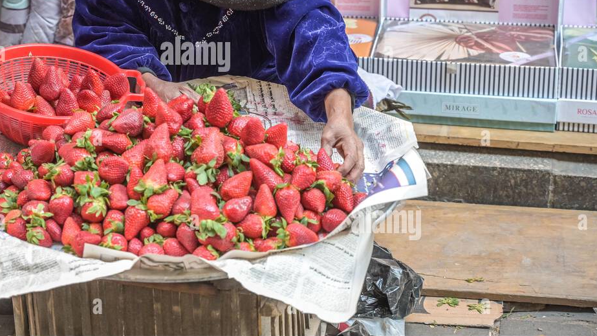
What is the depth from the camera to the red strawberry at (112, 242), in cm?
181.4
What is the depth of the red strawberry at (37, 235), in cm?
186.2
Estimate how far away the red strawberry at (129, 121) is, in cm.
208.8
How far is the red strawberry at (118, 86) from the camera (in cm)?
233.8
